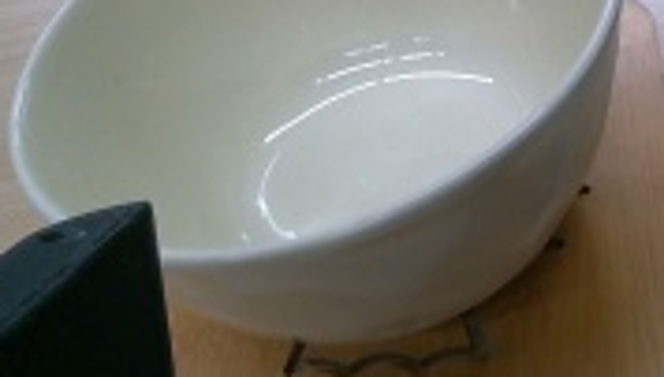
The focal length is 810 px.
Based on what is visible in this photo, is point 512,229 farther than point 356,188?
No

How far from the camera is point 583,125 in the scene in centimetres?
13.8

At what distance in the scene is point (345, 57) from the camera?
8.88 inches

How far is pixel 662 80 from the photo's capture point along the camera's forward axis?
203mm

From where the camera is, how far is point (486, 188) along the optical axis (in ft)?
0.41

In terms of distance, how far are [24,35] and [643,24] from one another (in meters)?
0.23

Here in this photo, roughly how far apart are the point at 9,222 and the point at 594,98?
0.618 feet

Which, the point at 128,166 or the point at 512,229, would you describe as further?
the point at 128,166

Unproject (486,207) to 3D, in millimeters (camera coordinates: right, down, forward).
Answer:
(25, 3, 130)

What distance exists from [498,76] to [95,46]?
0.10 m

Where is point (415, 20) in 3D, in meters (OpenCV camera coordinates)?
(0.023, -0.045, 0.217)

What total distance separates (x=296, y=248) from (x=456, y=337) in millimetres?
67

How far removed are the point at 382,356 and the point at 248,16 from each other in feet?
0.31

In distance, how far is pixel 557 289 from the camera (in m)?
0.18

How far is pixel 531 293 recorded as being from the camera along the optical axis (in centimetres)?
17.7

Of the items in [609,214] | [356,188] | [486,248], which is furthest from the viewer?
[356,188]

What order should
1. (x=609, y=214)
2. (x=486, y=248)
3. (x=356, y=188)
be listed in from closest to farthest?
(x=486, y=248) < (x=609, y=214) < (x=356, y=188)

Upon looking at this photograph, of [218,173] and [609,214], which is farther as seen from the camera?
[218,173]

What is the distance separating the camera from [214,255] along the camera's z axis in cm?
12.7

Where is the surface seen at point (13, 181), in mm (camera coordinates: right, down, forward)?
(-96, -2, 274)

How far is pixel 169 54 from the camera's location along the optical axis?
20.8 cm

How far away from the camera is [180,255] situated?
0.13m

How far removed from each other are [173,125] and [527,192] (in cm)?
10.3
